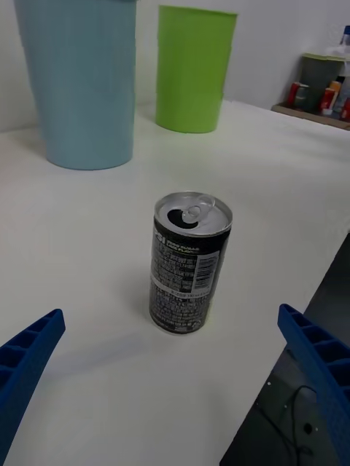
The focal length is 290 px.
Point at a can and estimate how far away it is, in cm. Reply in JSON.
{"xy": [188, 262], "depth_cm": 18.3}
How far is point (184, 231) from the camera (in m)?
0.18
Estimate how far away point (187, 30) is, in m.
0.53
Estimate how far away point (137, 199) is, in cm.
39.5
